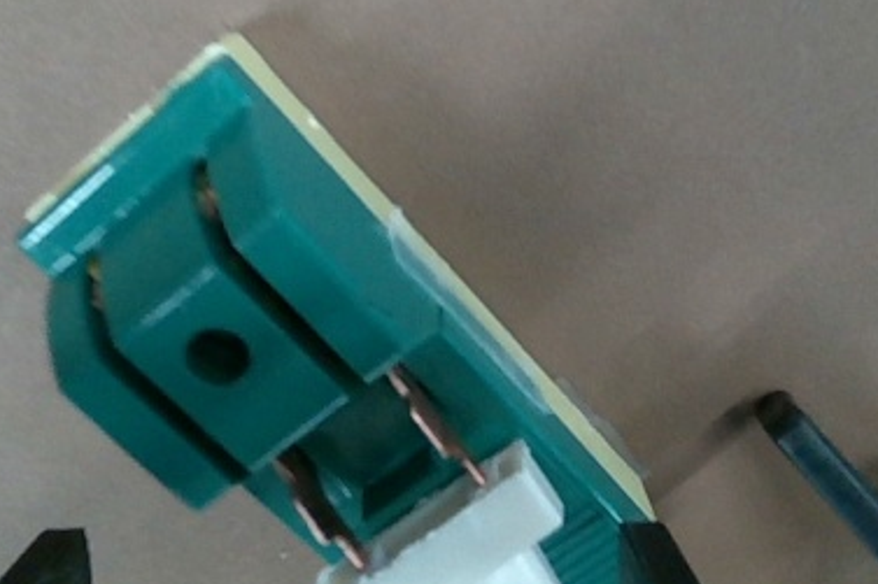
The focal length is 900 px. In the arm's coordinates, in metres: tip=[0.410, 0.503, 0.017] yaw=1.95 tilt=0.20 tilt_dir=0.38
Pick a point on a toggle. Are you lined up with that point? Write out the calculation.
Toggle: at (457, 582)
Going straight down, the gripper lands at: (356, 540)
Gap right in the image ≈ 0.017 m
Gap up in the image ≈ 0.013 m, ignoring height (the point only appears below the landing spot because of the viewpoint)
Image right, in the arm's axes = (cos(yaw), sin(yaw)) = (cos(1.95), sin(1.95)) = (-0.370, 0.929)
Image up, in the arm's axes = (-sin(yaw), cos(yaw)) = (-0.929, -0.370)
Move = gap right × image right + gap up × image up = 0.017 × (-0.370, 0.929) + 0.013 × (-0.929, -0.370) = (-0.018, 0.011) m
New position = tip + move = (0.410, 0.503) + (-0.018, 0.011) = (0.392, 0.514) m
Length of the move = √((-0.018)² + 0.011²) = 0.021 m
Lined up (within 0.02 m)? 0.021 ≥ 0.02, so no
